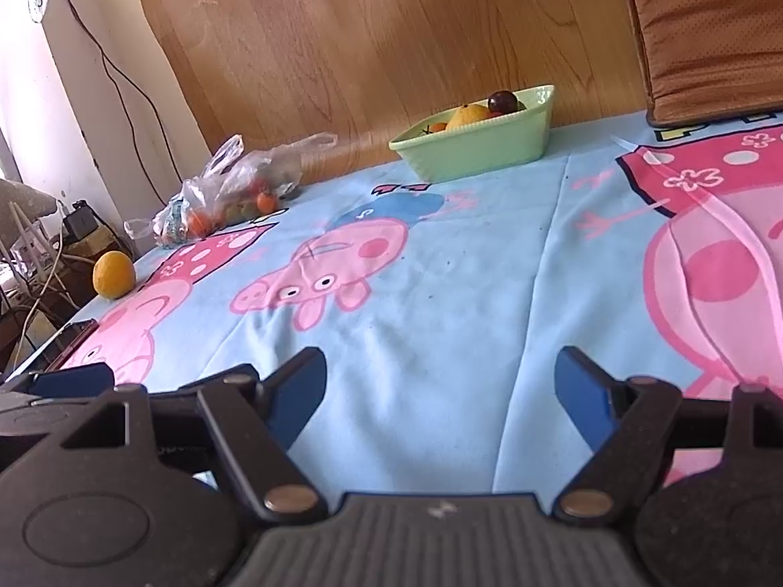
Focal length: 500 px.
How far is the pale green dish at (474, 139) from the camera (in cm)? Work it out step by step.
Physical size ≈ 14.9 cm
Edge pixels: (403, 160), (550, 118)
Size in the image = √((550 − 403)² + (160 − 118)²) = 153 px
Distance = focal length × physical size / size in the image = 500 × 14.9 / 153 = 48.7 cm
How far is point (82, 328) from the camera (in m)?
0.47
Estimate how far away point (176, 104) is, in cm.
80.0
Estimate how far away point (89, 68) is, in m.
0.73
